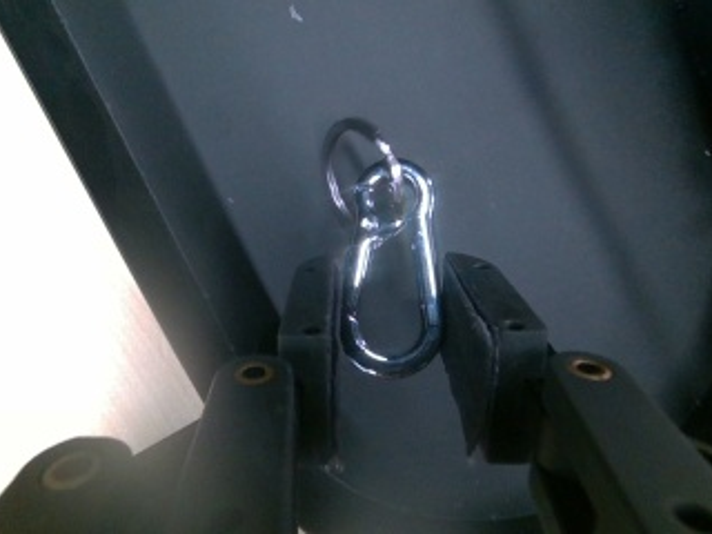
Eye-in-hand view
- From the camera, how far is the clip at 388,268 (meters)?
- Roughly 0.122 m
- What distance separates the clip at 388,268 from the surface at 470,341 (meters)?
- Roughly 0.043 m
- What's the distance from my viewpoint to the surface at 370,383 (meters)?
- Roughly 0.142 m
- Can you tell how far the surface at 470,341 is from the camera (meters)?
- Roughly 0.083 m
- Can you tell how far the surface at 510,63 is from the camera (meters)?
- Roughly 0.131 m
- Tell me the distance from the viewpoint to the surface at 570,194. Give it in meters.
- Roughly 0.137 m
